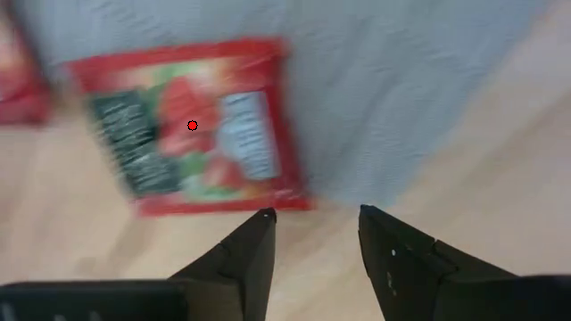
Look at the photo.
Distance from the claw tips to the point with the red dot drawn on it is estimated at 2.2 inches.
